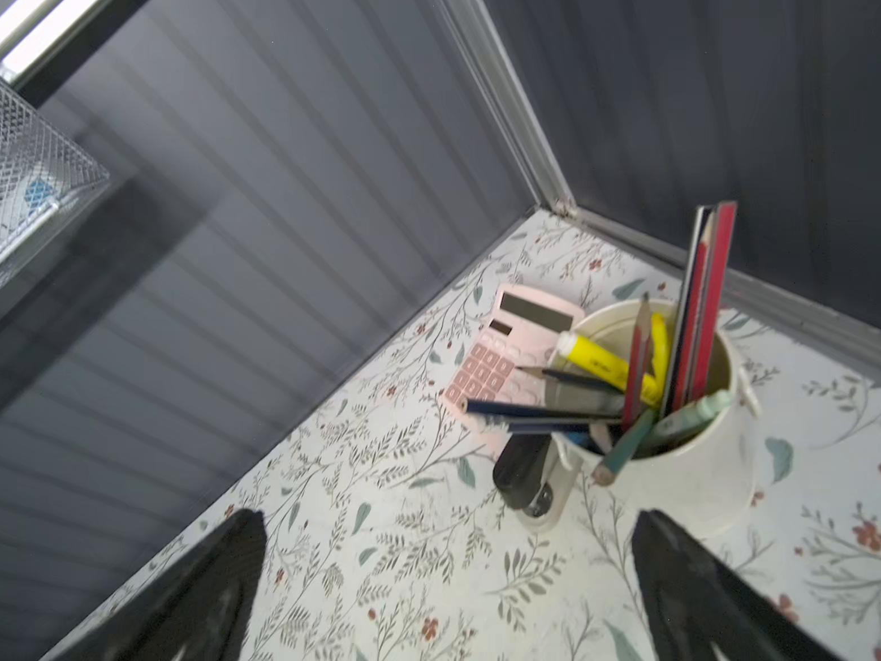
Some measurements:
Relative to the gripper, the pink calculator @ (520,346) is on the right.
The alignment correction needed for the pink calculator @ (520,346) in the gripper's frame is 7.4 centimeters right and 11.1 centimeters down.
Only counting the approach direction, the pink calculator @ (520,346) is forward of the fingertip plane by 26.2 centimeters.
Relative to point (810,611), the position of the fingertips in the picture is higher.
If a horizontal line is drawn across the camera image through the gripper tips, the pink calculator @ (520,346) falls above it.
